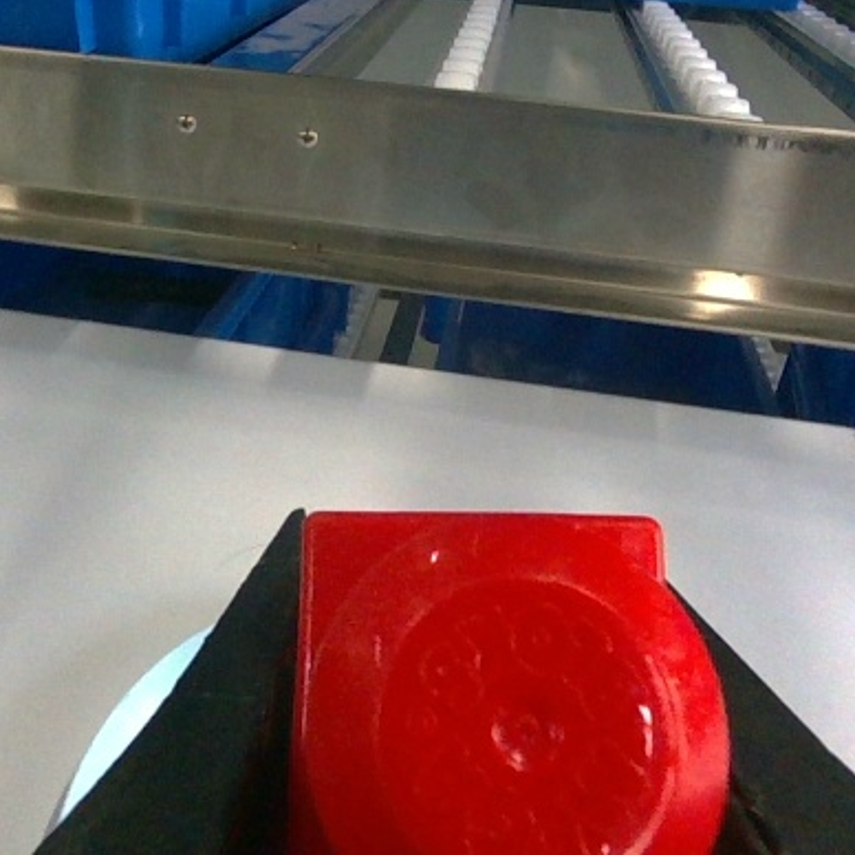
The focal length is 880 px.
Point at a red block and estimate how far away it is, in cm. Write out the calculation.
Position in the image: (512, 695)
Opposite edges: (298, 684), (719, 684)
Size in the image = 719 - 298 = 421 px
Actual size ~ 3.2 cm
Distance = focal length * actual size / size in the image = 880 * 3.2 / 421 = 6.7 cm
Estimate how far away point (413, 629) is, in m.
0.07
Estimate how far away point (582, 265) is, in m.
0.41
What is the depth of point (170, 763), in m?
0.06
